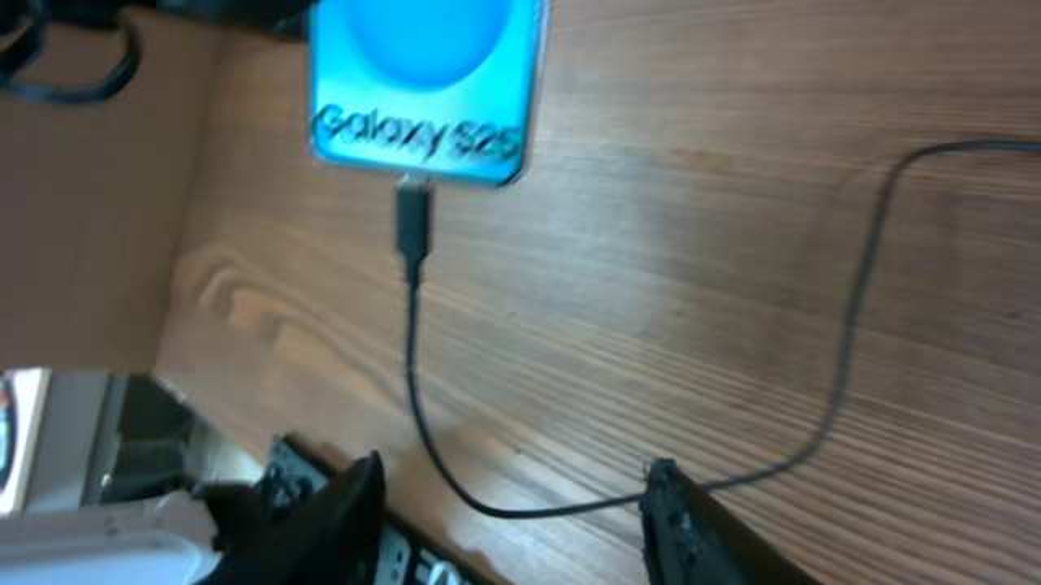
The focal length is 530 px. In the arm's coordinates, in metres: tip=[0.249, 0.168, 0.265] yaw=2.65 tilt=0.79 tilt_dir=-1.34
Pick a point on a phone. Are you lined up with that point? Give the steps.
Phone: pixel (425, 64)
Going straight down, the gripper lands at: (766, 398)
Error right in the image ~ -0.044 m
Error up in the image ~ 0.105 m
Image right, in the arm's axes = (cos(yaw), sin(yaw)) = (cos(2.65), sin(2.65)) = (-0.882, 0.472)
Image up, in the arm's axes = (-sin(yaw), cos(yaw)) = (-0.472, -0.882)
Move = error right * image right + error up * image up = -0.044 * (-0.882, 0.472) + 0.105 * (-0.472, -0.882) = (-0.011, -0.113) m
Goal = tip + move = (0.249, 0.168) + (-0.011, -0.113) = (0.238, 0.055) m
Distance to move = sqrt((-0.011)**2 + (-0.113)**2) = 0.114 m
Lined up (within 0.02 m)? 0.114 >= 0.02, so no
